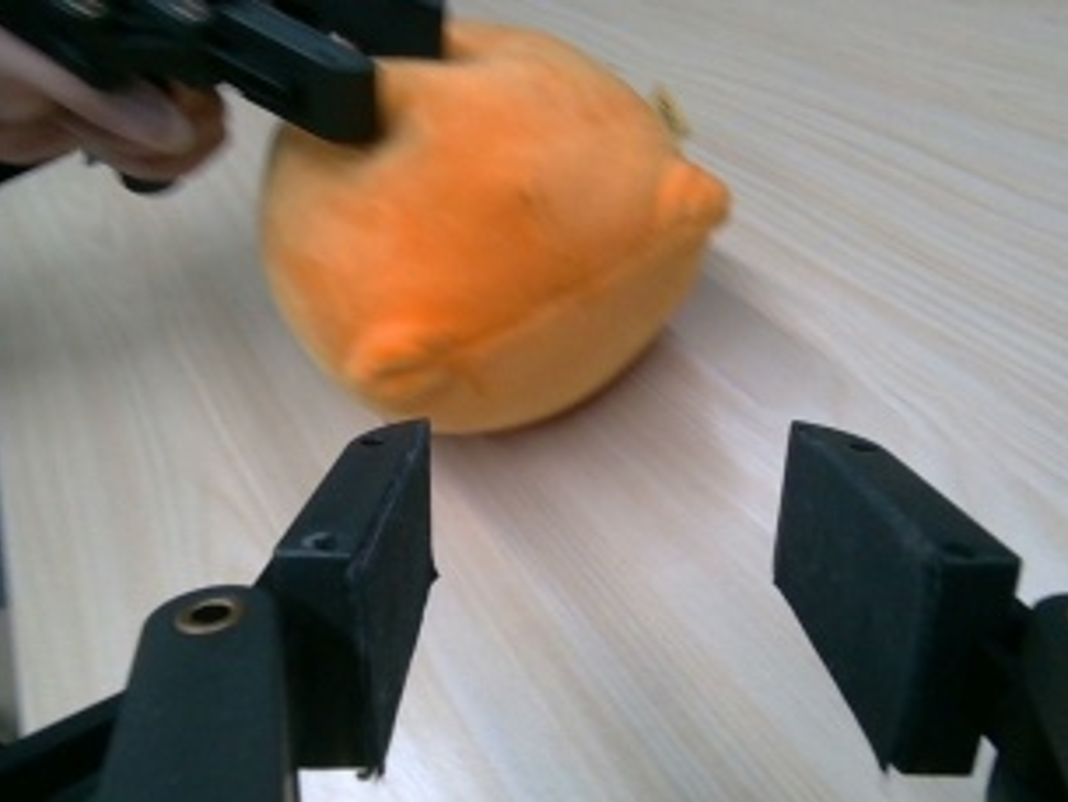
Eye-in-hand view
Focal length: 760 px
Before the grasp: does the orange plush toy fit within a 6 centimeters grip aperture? No.
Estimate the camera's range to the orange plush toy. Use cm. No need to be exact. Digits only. 18
